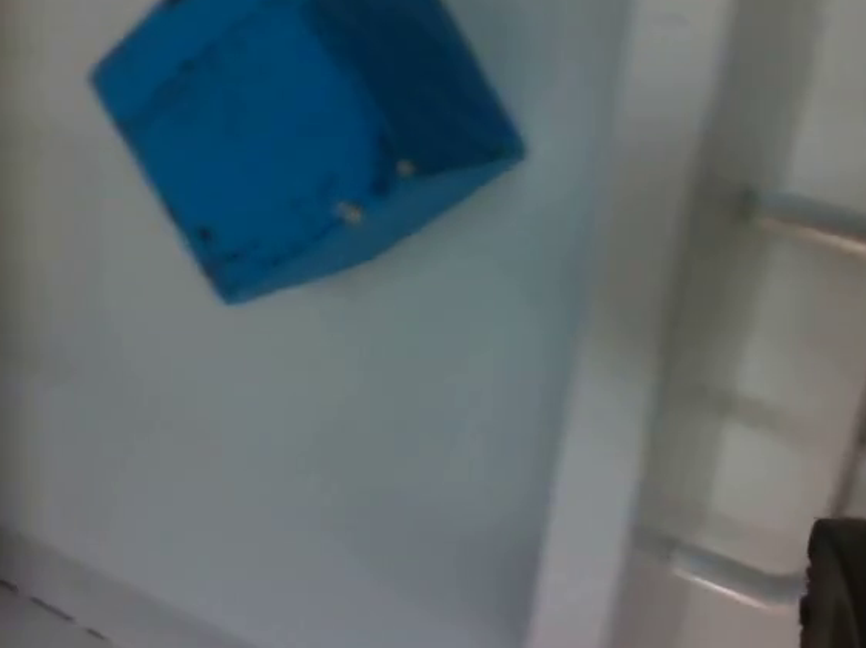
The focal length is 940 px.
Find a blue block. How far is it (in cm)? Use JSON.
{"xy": [295, 111], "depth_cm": 15.8}
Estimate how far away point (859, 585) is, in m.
0.098
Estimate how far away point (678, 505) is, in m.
0.192
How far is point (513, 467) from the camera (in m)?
0.222
